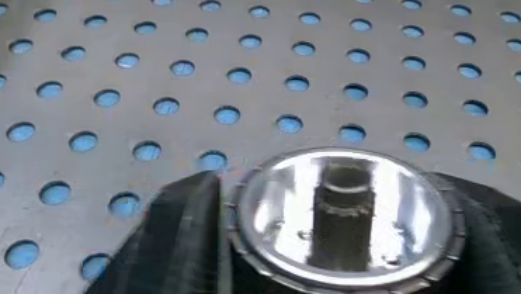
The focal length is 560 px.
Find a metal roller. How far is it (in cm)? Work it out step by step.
Pixel: (348, 238)
Edges: (234, 257), (440, 284)
Apparent size = √((440 - 234)² + (284 - 257)²) = 208 px
True size ≈ 3.1 cm
Distance = focal length × true size / apparent size = 560 × 3.1 / 208 = 8.3 cm
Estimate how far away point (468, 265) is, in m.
0.084
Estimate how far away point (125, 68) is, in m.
0.154
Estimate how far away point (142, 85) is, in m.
0.149
